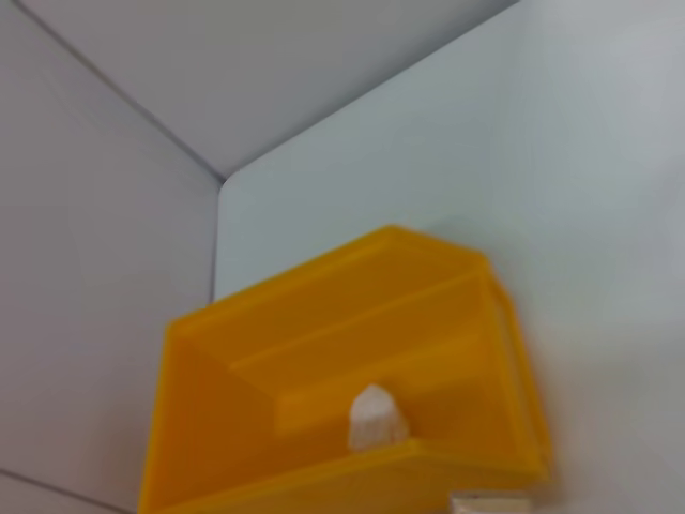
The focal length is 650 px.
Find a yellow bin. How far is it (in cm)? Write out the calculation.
Position in the image: (405, 311)
Endpoints: (162, 370), (529, 370)
Span in pixels = 529 - 162 = 367 px
Actual span ~ 22.8 cm
Distance from the camera = focal length * actual span / span in pixels = 650 * 22.8 / 367 = 40.4 cm
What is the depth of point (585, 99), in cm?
49.9
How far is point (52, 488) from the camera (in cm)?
41.7
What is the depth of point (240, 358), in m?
0.46
